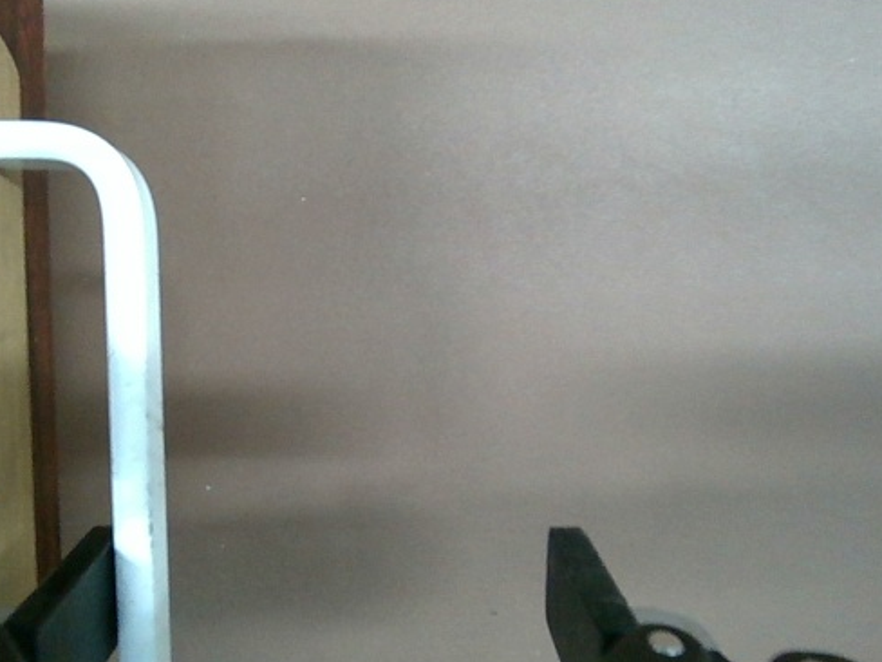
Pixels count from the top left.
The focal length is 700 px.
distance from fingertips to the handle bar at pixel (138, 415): 6 centimetres
